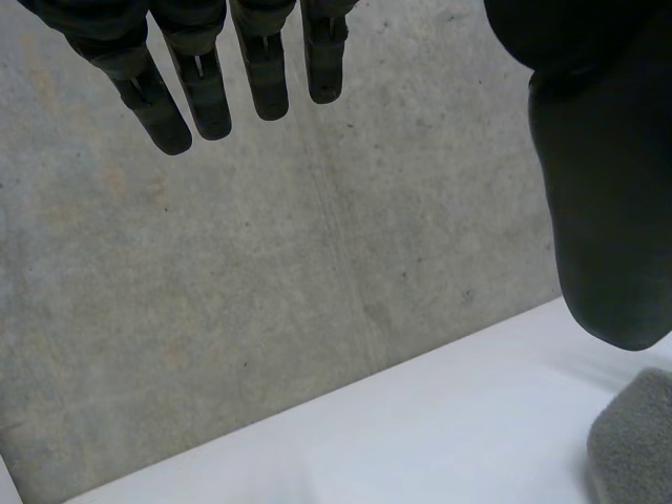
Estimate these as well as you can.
> how far is pixel (227,50) from pixel (57,222) in real life
I need it in centimeters. Digits only.
35.9
> what is distance of pixel (57,222) to the camera
I need it in centimeters. Digits only.
59.0
> Tell me how far into the scene pixel (51,440) sits, measured from the camera. I need it in centimeters. Digits only.
60.8
